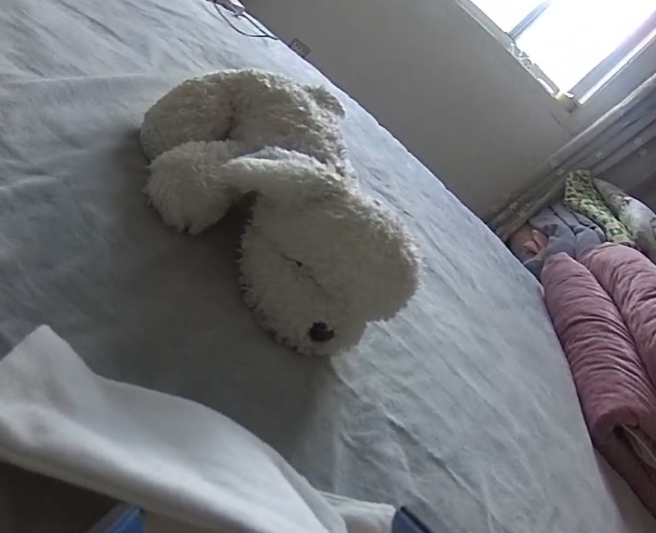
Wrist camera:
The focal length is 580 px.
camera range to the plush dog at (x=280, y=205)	15.0 inches
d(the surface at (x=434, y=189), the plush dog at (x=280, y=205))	38.5 inches
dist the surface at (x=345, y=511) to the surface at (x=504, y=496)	10.0 inches
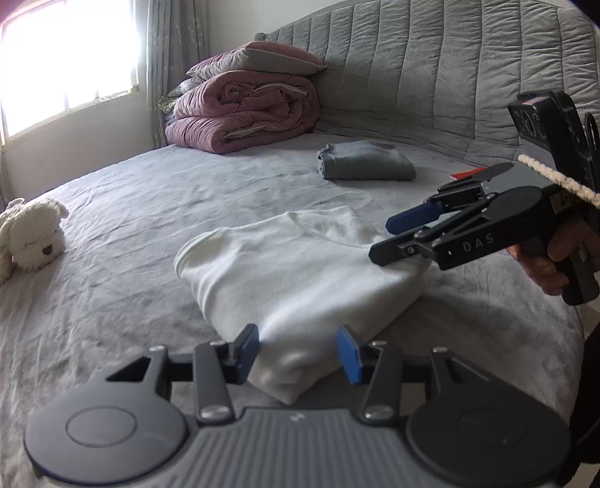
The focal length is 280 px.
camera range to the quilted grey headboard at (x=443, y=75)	25.1 inches
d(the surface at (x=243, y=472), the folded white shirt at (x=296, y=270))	7.4 inches
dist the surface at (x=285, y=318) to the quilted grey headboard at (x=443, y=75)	35.6 inches
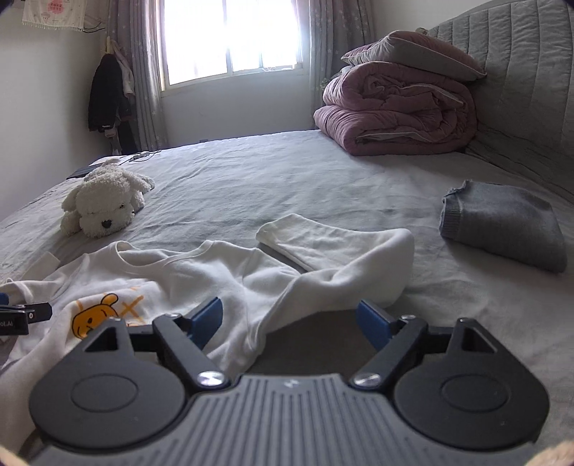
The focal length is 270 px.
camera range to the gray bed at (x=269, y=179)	23.7 inches
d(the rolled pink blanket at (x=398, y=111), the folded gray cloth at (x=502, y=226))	24.6 inches
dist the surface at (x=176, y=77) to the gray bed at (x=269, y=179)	94.5 inches
